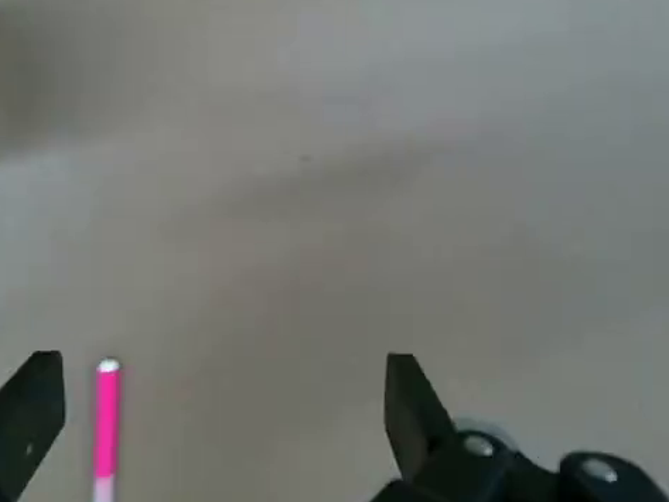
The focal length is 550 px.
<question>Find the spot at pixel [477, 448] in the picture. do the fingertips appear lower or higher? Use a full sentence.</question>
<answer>The fingertips are higher in the picture.</answer>
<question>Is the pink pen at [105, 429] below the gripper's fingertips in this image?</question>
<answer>Yes.</answer>
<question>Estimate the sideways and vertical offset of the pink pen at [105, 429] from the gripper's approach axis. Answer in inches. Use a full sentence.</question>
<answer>The sideways and vertical offset from the gripper's axis to the pink pen at [105, 429] is 4.8 in left and 7.4 in down.</answer>
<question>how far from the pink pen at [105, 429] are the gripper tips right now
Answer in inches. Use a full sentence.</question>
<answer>Measured at the fingertips, my distance to the pink pen at [105, 429] is 13.8 in.</answer>
